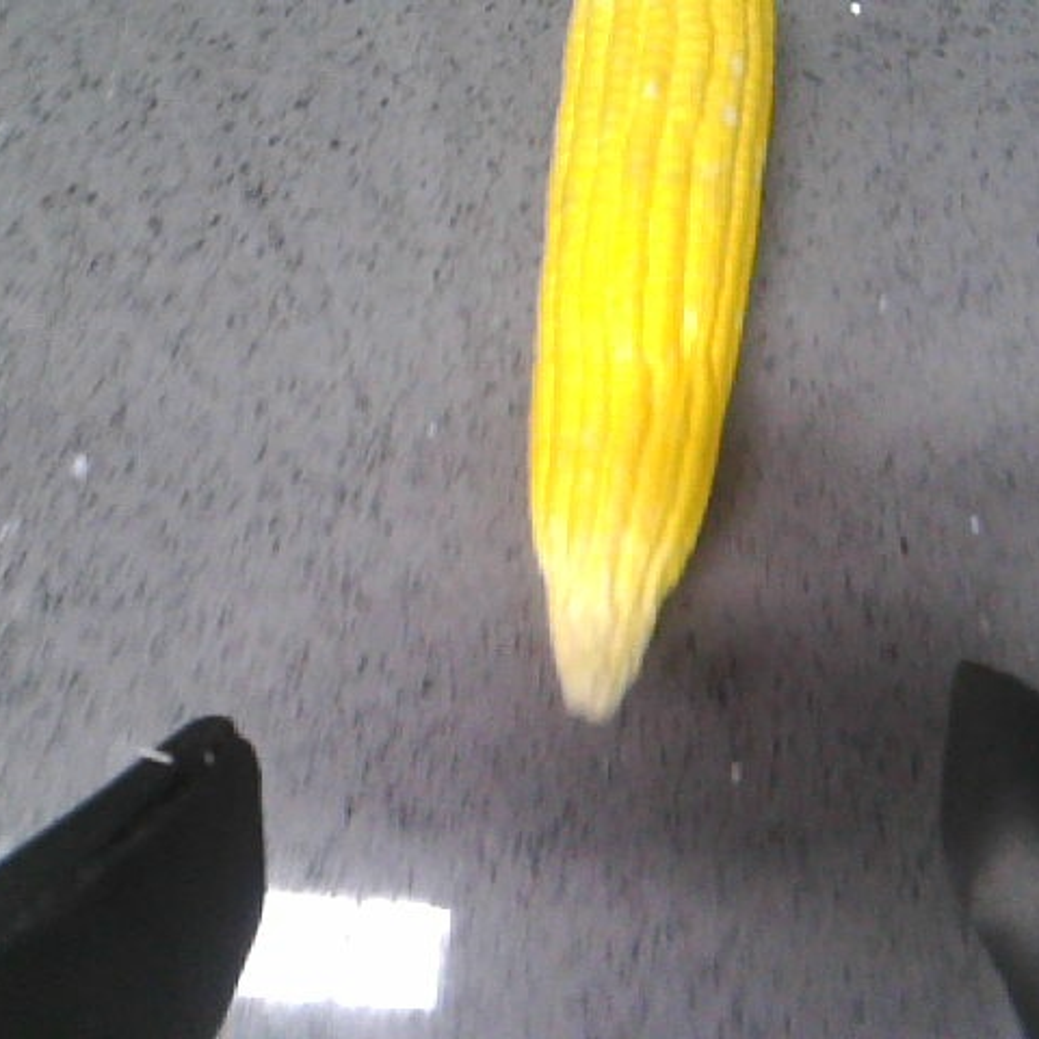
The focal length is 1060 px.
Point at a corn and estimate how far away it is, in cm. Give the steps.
Pixel: (663, 130)
Edges: (536, 344), (734, 367)
Size in the image = sqrt((734 - 536)**2 + (367 - 344)**2) = 199 px
Actual size ~ 4.5 cm
Distance = focal length * actual size / size in the image = 1060 * 4.5 / 199 = 24.0 cm
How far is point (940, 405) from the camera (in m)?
0.276
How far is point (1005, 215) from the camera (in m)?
0.290
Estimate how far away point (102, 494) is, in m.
0.255
